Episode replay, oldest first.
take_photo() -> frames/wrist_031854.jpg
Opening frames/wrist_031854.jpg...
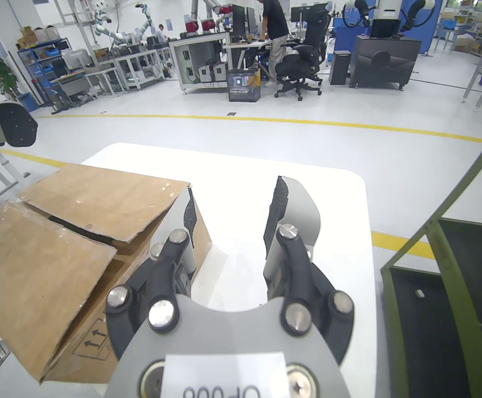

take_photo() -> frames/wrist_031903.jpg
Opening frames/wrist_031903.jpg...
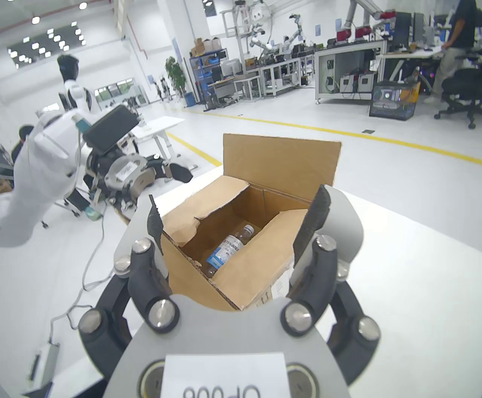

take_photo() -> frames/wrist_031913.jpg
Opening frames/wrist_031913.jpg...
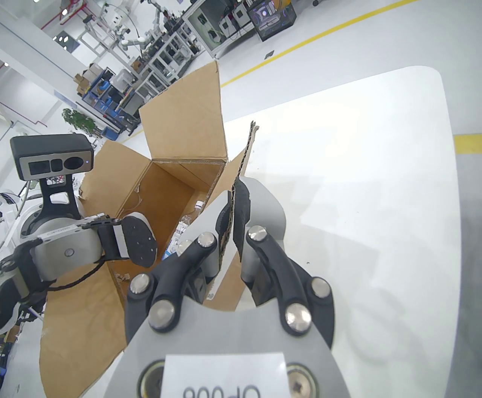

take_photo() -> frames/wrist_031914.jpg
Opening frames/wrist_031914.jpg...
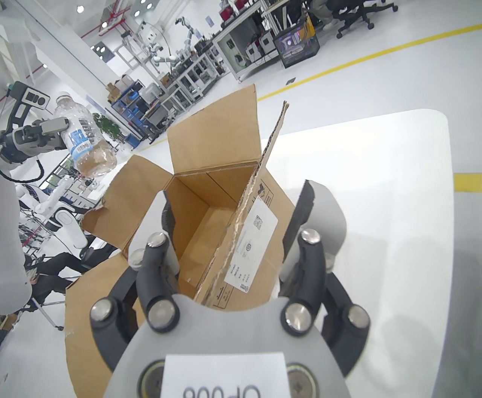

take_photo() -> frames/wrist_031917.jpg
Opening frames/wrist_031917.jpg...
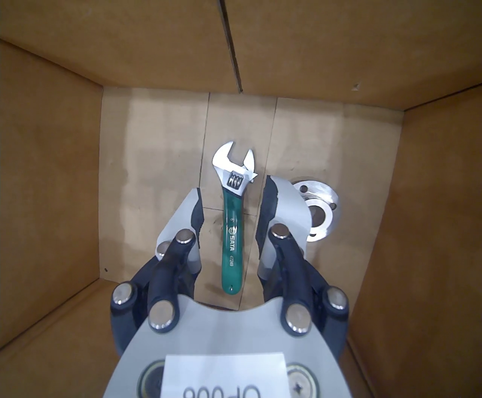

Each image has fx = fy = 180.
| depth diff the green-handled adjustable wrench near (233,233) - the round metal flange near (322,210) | 3 centimetres |
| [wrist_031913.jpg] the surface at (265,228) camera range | 10 centimetres |
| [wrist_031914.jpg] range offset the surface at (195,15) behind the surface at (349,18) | 245 centimetres |
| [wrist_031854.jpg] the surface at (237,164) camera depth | 56 centimetres |
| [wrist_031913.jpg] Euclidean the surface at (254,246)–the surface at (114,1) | 744 centimetres |
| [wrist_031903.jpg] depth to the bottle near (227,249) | 43 centimetres |
